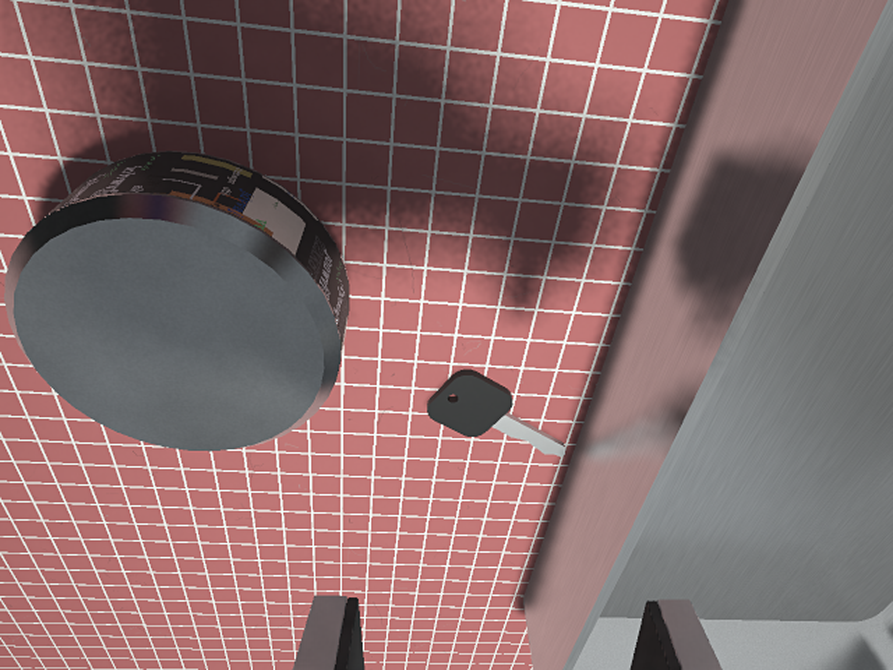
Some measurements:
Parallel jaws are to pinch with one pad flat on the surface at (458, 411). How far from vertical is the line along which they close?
~0 degrees
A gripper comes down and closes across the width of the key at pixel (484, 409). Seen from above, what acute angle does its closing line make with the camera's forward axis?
~37 degrees
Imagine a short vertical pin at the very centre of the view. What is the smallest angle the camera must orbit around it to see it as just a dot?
~37 degrees
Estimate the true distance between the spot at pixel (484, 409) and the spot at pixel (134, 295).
~5 in
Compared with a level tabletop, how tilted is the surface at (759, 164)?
~90 degrees
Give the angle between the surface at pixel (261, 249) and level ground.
~45 degrees
